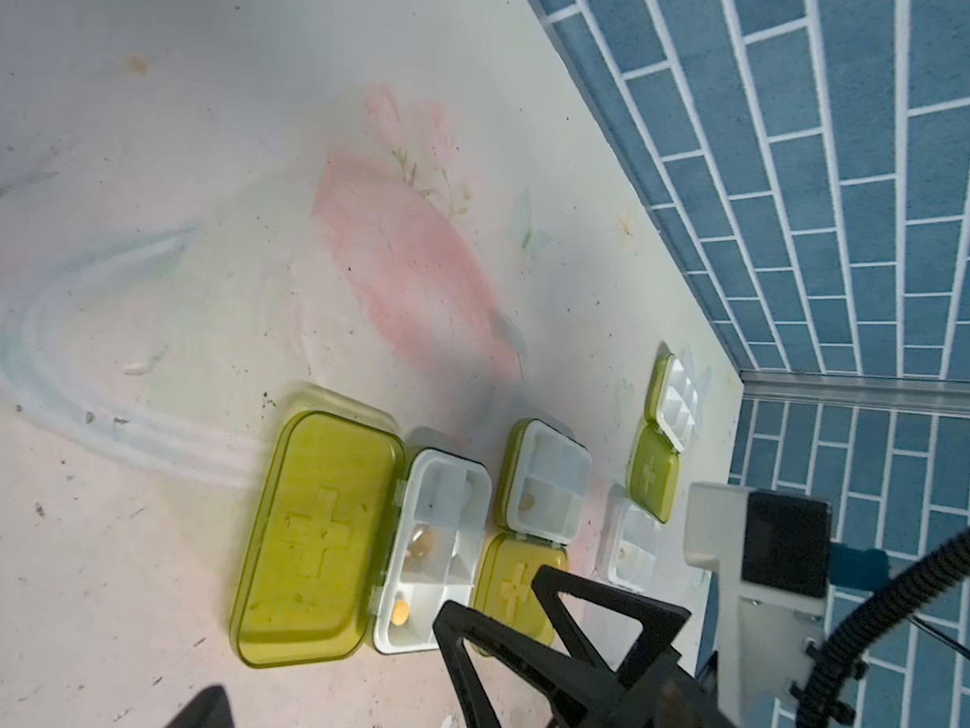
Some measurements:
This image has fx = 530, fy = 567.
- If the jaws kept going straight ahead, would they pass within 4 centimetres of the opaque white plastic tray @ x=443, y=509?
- No.
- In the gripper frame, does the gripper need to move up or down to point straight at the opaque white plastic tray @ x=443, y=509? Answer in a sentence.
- In the gripper's frame, the vertical direction toward the opaque white plastic tray @ x=443, y=509 is down.
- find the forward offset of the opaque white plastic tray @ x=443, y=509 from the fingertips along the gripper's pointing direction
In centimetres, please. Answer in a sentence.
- The opaque white plastic tray @ x=443, y=509 lies ahead of the gripper tips, along the gripper axis, by 15.9 centimetres.
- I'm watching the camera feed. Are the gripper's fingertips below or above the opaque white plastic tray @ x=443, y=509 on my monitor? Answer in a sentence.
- In the picture, the gripper's fingertips are below the opaque white plastic tray @ x=443, y=509.
